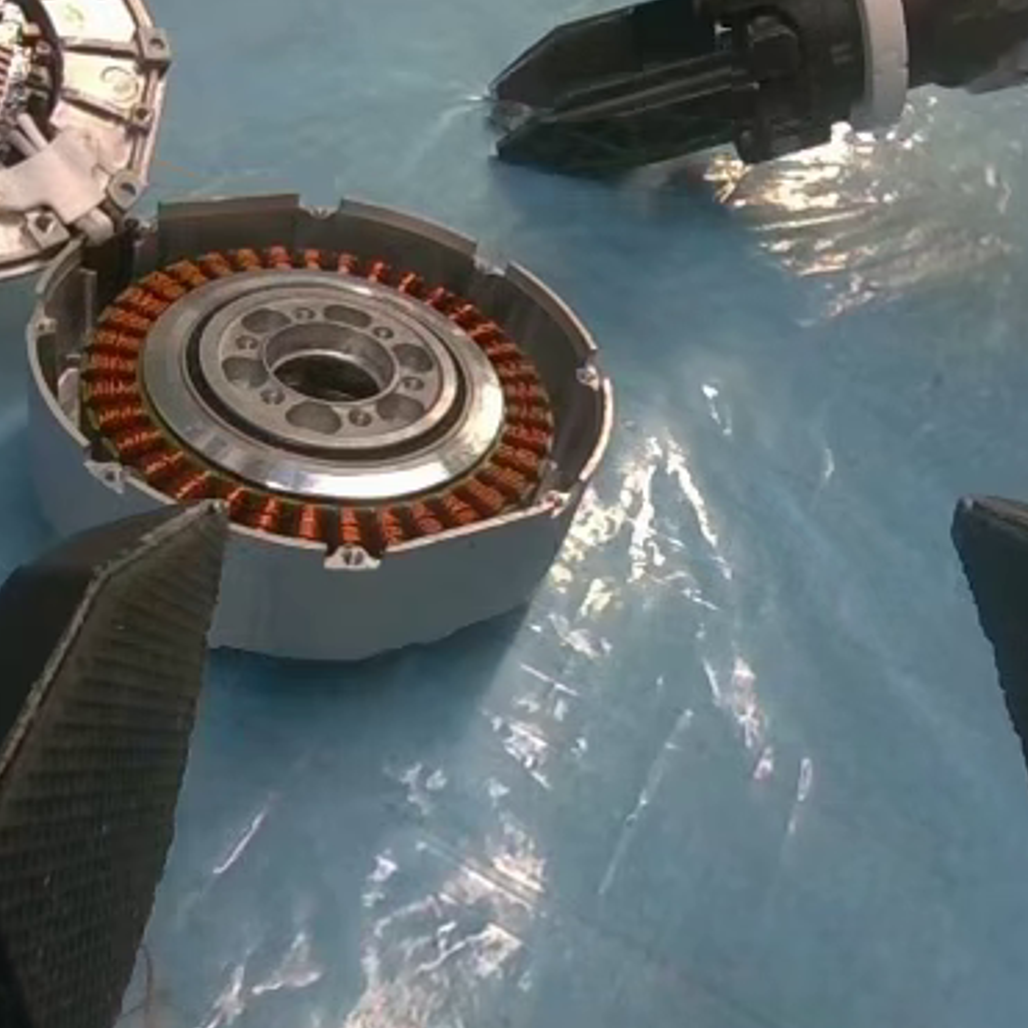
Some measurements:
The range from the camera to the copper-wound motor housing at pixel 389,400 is 0.187 meters.
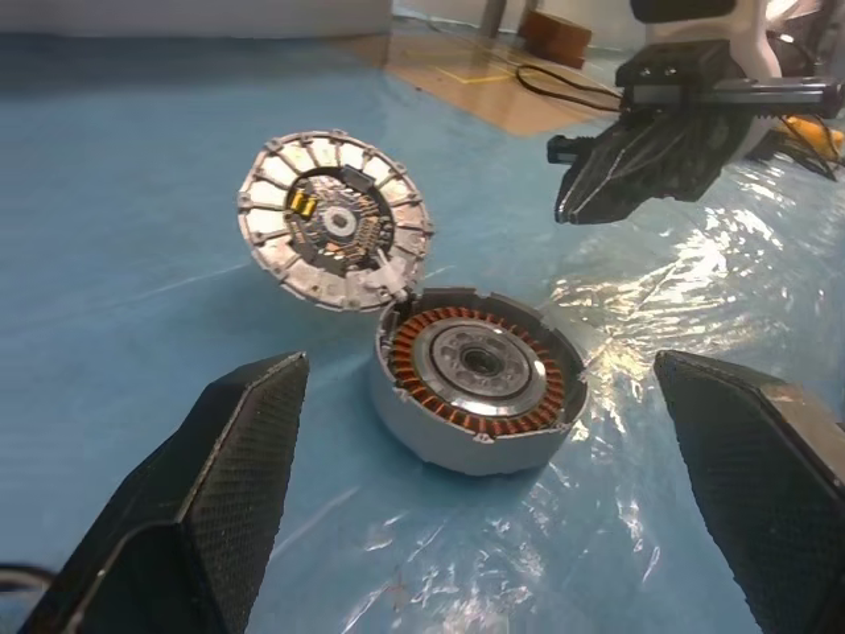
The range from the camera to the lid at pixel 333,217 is 0.242 meters.
